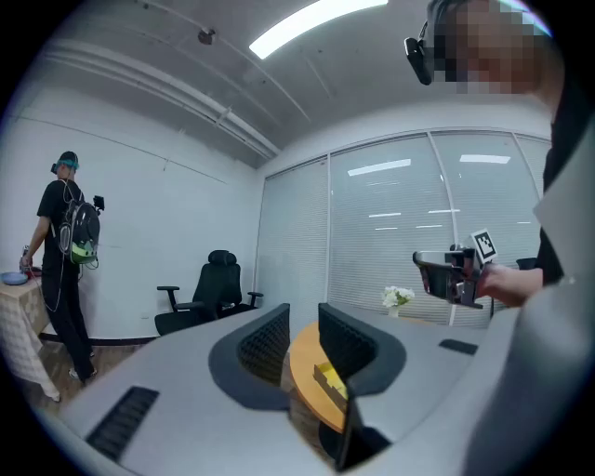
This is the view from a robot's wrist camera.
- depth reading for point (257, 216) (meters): 2.03
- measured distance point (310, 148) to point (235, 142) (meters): 1.29
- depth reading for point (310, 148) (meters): 1.67
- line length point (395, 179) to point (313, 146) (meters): 1.11
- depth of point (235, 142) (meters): 1.95
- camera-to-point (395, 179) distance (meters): 1.07
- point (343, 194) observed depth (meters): 1.35
